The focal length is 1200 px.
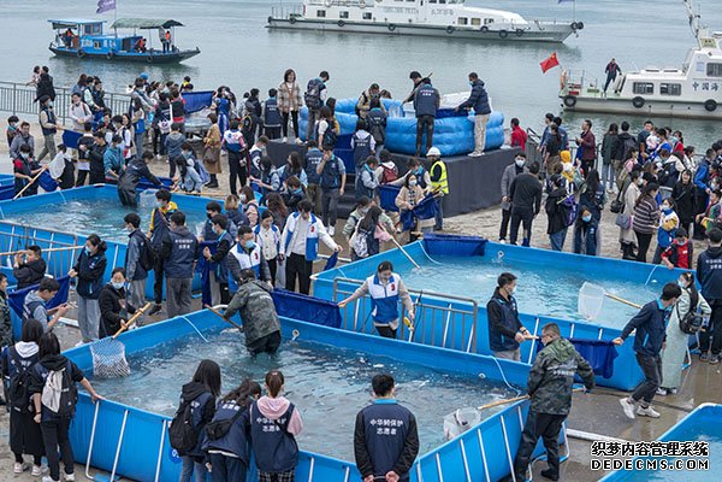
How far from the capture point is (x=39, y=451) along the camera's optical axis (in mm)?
11328

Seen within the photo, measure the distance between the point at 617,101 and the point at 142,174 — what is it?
35776 mm

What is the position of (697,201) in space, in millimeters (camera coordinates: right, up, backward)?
(5943, 691, -21125)

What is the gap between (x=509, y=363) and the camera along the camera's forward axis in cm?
1284

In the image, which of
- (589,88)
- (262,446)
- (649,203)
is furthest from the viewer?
(589,88)

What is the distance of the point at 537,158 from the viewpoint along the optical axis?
2648 centimetres

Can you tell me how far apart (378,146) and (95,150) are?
17.3 feet

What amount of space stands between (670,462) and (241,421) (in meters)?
4.47

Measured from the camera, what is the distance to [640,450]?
11898mm

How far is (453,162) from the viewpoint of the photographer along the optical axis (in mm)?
23078

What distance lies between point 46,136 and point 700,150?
30.1 metres

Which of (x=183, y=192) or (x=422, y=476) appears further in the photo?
(x=183, y=192)

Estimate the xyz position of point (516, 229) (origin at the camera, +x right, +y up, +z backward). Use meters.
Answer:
(2.58, 0.19, -19.83)

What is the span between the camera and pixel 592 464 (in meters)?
11.9

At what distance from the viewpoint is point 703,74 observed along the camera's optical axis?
50375mm

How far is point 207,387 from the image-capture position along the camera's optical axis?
34.5 feet

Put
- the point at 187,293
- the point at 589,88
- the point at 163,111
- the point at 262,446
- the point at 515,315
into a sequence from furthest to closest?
the point at 589,88
the point at 163,111
the point at 187,293
the point at 515,315
the point at 262,446

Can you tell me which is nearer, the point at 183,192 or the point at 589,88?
the point at 183,192

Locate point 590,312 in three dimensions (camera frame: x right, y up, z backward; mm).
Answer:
(3047, -952, -15891)

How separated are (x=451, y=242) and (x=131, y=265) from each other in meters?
5.81

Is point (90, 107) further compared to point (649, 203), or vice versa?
point (90, 107)

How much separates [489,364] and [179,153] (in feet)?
37.9

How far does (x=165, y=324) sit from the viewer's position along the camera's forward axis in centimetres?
1444
